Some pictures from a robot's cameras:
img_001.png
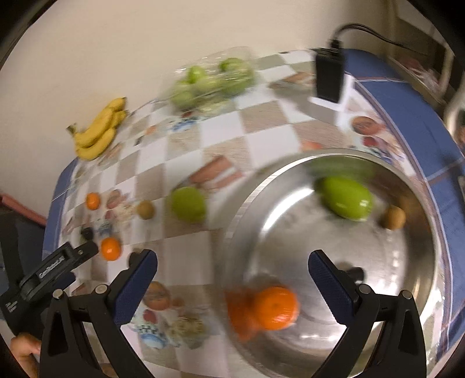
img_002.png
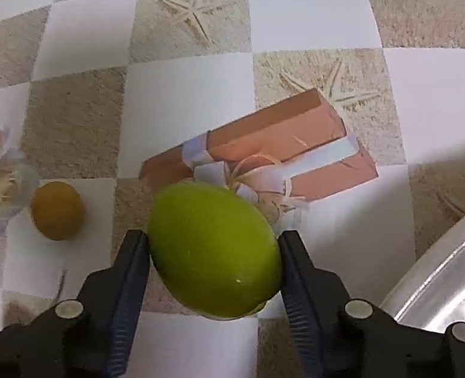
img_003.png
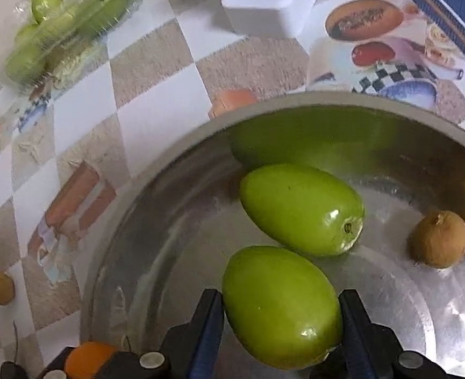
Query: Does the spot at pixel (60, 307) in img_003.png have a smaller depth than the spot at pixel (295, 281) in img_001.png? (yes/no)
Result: No.
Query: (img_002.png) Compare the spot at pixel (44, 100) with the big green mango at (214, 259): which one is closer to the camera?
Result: The big green mango at (214, 259).
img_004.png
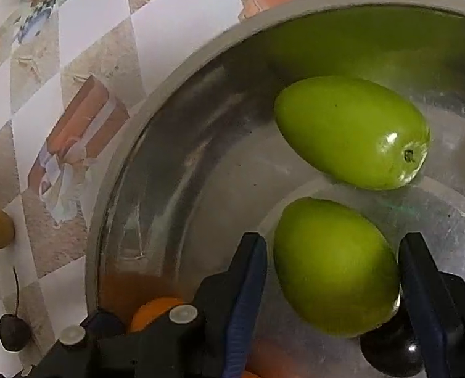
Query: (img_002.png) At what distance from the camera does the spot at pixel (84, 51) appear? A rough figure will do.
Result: 19 centimeters.
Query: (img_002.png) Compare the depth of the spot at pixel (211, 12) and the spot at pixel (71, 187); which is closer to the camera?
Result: The spot at pixel (71, 187).
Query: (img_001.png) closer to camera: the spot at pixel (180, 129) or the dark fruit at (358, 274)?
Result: The dark fruit at (358, 274).
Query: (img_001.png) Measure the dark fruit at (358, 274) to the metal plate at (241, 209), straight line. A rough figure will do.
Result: 13 centimeters.
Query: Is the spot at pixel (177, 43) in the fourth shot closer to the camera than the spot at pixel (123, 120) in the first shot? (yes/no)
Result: Yes.
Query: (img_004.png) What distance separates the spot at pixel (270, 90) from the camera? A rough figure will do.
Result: 15 centimeters.
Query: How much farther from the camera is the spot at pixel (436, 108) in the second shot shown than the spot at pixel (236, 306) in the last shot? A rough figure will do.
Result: 6 centimeters.
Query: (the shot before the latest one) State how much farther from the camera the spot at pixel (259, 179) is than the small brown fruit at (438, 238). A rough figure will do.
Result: 3 centimeters.
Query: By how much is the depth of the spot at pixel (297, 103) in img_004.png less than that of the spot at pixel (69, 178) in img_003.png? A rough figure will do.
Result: 10 centimeters.
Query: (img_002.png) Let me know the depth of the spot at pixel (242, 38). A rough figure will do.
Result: 18 centimeters.
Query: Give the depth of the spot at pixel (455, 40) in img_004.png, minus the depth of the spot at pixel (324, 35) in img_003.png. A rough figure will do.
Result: -8 centimeters.
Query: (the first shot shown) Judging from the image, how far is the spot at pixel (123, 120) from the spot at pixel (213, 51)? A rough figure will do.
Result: 32 centimeters.
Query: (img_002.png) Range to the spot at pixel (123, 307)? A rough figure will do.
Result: 9 centimeters.
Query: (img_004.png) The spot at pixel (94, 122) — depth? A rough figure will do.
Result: 21 centimeters.
